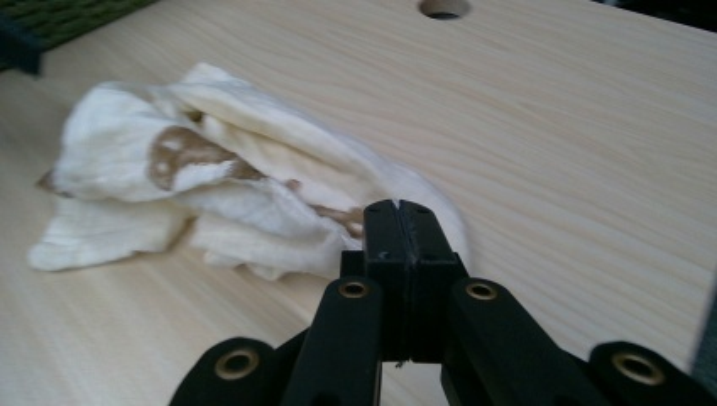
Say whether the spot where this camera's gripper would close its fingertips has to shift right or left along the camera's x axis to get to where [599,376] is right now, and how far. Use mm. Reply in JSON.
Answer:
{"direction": "right", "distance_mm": 26}

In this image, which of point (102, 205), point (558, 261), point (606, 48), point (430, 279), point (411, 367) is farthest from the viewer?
point (606, 48)

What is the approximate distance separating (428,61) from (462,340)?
0.272 meters

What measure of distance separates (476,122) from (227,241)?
178 millimetres

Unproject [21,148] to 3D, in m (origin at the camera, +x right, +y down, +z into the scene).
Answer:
(-0.242, -0.039, 0.262)

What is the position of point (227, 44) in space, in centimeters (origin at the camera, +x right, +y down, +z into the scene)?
(-11.6, -14.0, 32.4)

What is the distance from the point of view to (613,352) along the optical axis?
56mm

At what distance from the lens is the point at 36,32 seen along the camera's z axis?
1.051ft

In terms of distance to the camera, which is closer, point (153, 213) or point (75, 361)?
point (75, 361)

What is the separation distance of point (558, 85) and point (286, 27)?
0.235 metres

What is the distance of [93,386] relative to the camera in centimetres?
16.6

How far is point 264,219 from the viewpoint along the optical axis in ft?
0.547

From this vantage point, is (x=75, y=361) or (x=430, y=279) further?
(x=75, y=361)

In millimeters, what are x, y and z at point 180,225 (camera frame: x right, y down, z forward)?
(-102, 13, 210)

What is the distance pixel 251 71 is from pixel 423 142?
15.7cm

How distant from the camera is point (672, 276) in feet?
0.596

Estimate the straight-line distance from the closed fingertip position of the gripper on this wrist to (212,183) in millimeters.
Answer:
103

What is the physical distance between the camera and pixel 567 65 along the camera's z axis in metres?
0.283

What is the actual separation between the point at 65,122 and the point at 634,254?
38.5 centimetres

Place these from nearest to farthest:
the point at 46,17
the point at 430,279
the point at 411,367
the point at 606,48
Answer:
the point at 430,279 → the point at 411,367 → the point at 606,48 → the point at 46,17

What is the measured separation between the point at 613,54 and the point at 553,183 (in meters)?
0.151

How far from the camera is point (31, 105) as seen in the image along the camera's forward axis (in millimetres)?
290

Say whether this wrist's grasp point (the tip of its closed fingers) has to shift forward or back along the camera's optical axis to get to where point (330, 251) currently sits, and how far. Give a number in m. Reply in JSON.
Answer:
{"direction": "forward", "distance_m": 0.051}

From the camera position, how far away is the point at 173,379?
0.546 feet

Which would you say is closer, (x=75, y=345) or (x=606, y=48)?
(x=75, y=345)

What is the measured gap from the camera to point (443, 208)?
197 mm

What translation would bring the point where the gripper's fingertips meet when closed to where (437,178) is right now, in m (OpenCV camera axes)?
(0.040, -0.021, 0.113)
